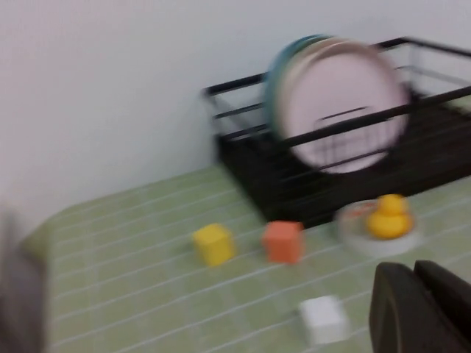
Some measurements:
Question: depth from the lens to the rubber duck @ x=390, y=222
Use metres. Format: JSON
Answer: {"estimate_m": 0.54}

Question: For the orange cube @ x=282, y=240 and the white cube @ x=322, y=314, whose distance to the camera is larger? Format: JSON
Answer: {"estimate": "orange cube"}

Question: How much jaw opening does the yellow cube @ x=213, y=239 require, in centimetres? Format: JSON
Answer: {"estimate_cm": 4}

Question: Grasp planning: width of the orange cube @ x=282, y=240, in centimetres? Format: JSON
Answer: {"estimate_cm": 5}

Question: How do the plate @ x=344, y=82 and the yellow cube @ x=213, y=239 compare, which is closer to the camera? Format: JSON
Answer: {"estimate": "yellow cube"}

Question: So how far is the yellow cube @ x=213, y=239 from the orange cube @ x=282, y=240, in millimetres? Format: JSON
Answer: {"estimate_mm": 86}

